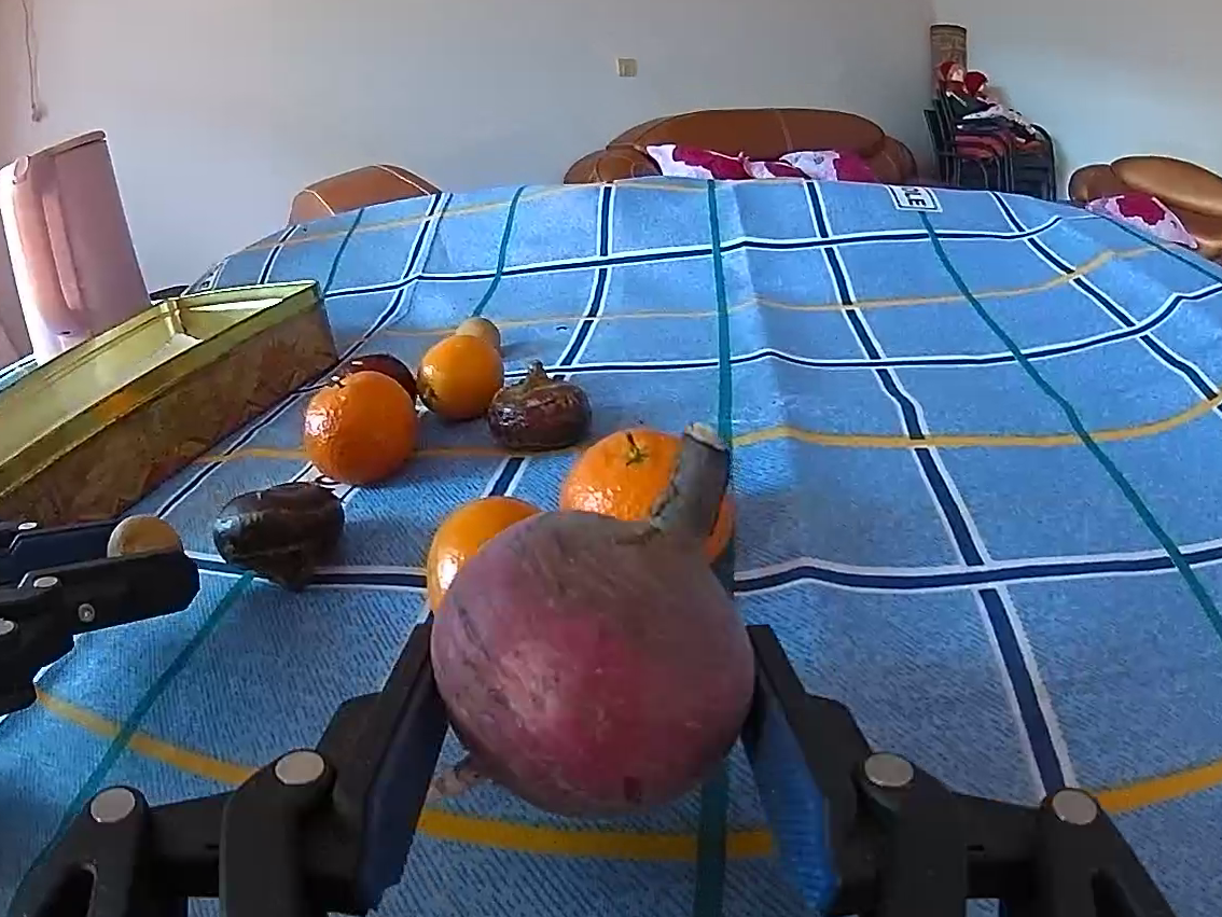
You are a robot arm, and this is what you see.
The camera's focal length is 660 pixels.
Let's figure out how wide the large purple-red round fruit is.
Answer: I'd say 4.4 cm.
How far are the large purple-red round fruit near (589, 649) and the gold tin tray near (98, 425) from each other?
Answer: They're about 27.5 cm apart.
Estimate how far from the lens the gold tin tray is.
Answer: About 24.1 cm from the camera.
